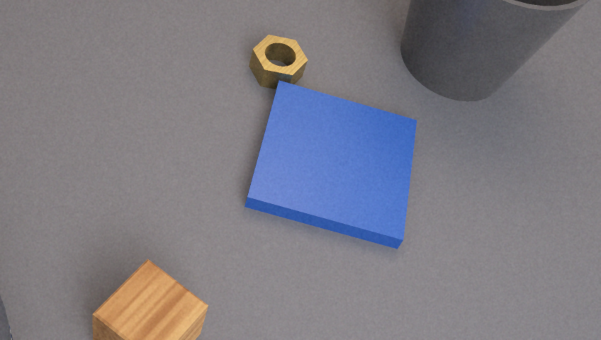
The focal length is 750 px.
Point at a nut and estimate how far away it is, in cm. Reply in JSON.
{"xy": [278, 53], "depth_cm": 40.8}
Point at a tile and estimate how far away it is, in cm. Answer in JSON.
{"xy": [334, 165], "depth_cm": 36.9}
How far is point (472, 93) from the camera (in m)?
0.42
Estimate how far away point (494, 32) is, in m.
0.37
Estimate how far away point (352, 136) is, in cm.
38.2
